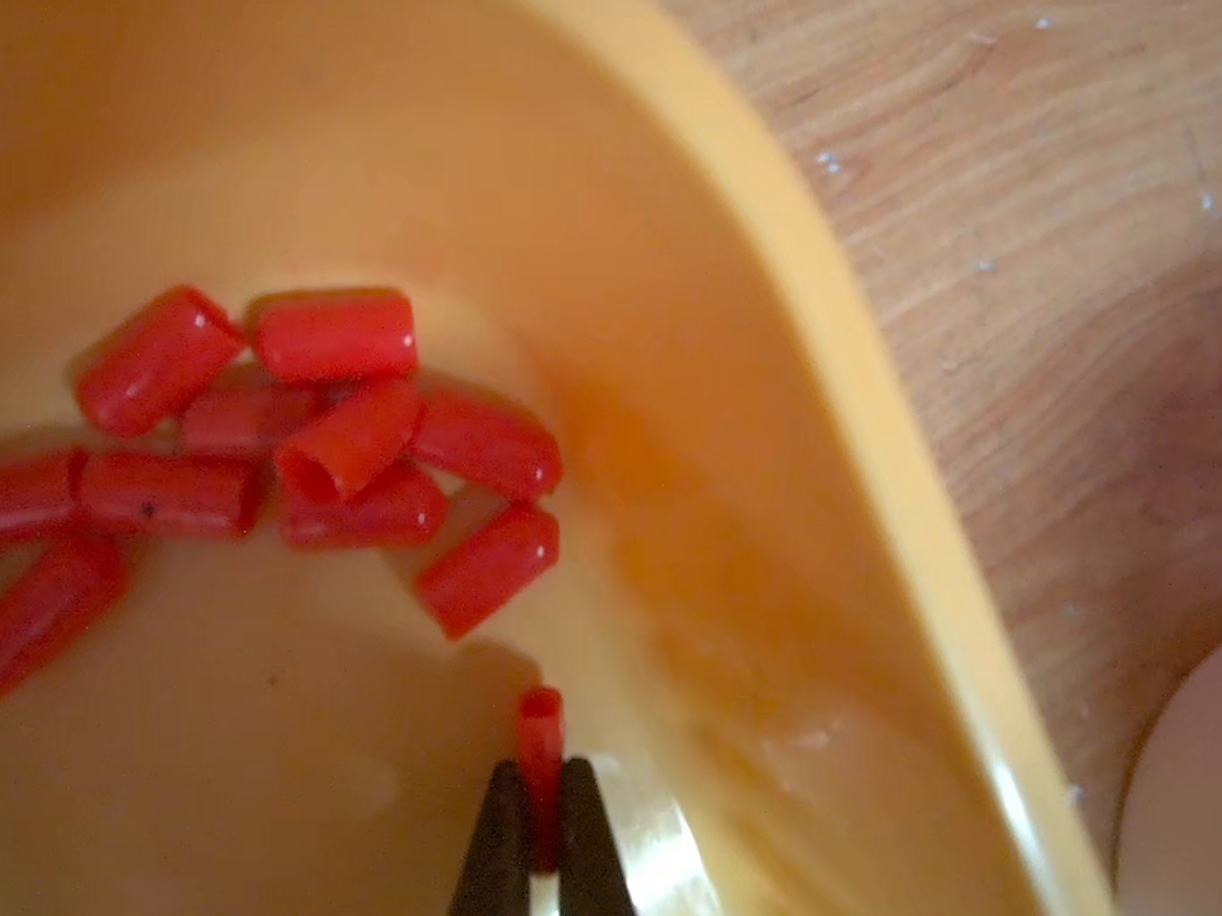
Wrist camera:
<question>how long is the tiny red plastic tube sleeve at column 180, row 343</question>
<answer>around 2.3 cm</answer>
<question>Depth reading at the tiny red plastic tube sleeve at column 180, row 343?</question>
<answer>around 8.5 cm</answer>
